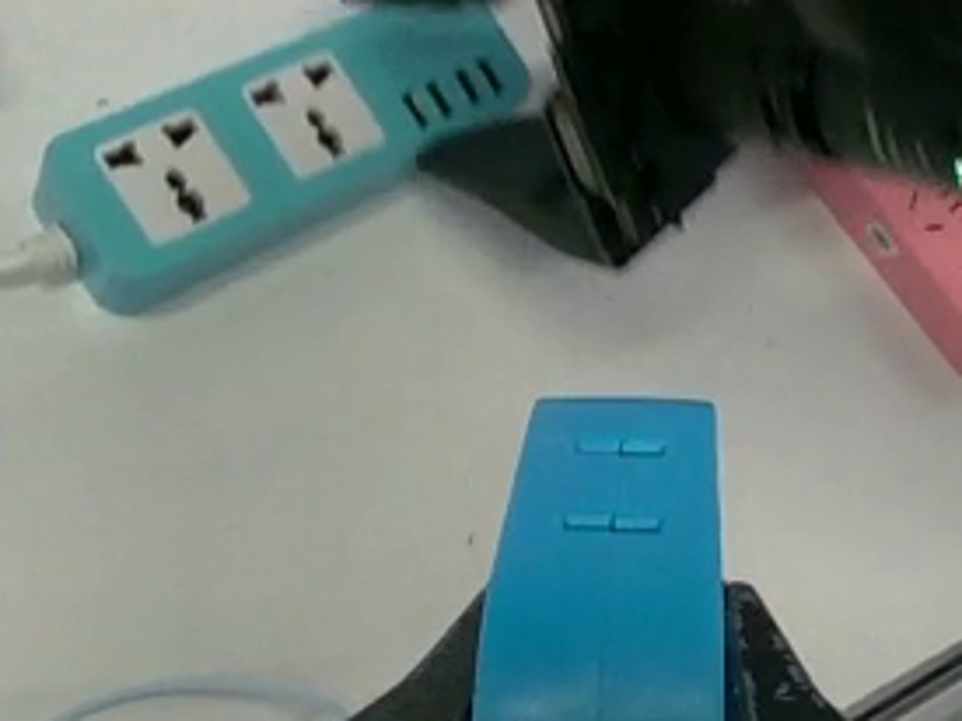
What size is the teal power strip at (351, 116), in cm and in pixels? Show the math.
Real size ~ 15.9 cm
Edge pixels: (70, 237), (514, 47)
Size in the image = sqrt((514 - 70)**2 + (237 - 47)**2) = 483 px
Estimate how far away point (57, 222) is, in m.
0.404
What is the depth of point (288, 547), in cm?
42.3
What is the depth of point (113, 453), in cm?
40.5
